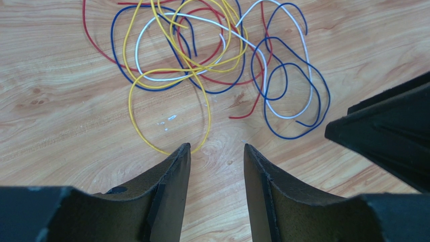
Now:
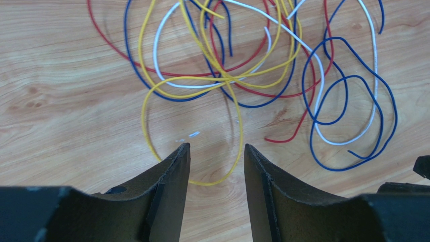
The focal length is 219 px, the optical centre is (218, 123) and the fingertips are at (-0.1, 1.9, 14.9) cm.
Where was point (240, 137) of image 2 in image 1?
[208, 117]
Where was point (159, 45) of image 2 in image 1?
[139, 51]
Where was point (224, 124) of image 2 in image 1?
[195, 108]
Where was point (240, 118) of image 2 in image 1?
[208, 102]
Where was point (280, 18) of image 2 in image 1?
[230, 27]
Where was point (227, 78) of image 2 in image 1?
[195, 69]
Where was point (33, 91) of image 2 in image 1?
[37, 91]
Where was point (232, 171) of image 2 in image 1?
[205, 144]
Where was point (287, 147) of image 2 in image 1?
[248, 122]
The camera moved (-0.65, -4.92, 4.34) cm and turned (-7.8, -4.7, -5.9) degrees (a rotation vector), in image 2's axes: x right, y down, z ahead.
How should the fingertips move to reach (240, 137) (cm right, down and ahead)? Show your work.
Match in image 1: (208, 117)
Lens distortion: small
With the camera's turn undone = (208, 117) rotated by (7.8, 4.7, 5.9) degrees = (228, 87)
Parallax in y = 87 - 137 = -50 px
Pixels from centre = 87 - 123 = -36 px
Depth = (focal length * move down - pixels from centre * move ahead) / parallax = (219 * (-4.92) - (-36) * 4.34) / (-50) = (-1077.48 - (-156.24)) / (-50) = -921.24 / (-50) = 18.4 cm
Right of the camera = (x - centre x) * depth / focal length = (240 - 218) * 18.4 / 219 = 1.8 cm
Down from the camera = (y - centre y) * depth / focal length = (137 - 123) * 18.4 / 219 = 1.2 cm
Offset = (right, down, depth) - fingertips = (1.8, 1.2, 18.4) - (-0.1, 1.9, 14.9) = (1.9, -0.7, 3.5) cm
Between the fingers? no
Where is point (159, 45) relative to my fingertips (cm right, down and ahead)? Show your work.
Match in image 1: (139, 51)
Lens distortion: small
With the camera's turn undone = (139, 51) rotated by (7.8, 4.7, 5.9) degrees = (164, 11)
Parallax in y = 11 - 45 = -34 px
Pixels from centre = 11 - 123 = -112 px
Depth = (focal length * move down - pixels from centre * move ahead) / parallax = (219 * (-4.92) - (-112) * 4.34) / (-34) = (-1077.48 - (-486.08)) / (-34) = -591.4 / (-34) = 17.4 cm
Right of the camera = (x - centre x) * depth / focal length = (159 - 218) * 17.4 / 219 = -4.7 cm
Down from the camera = (y - centre y) * depth / focal length = (45 - 123) * 17.4 / 219 = -6.2 cm
Offset = (right, down, depth) - fingertips = (-4.7, -6.2, 17.4) - (-0.1, 1.9, 14.9) = (-4.6, -8.1, 2.5) cm
Between the fingers? no
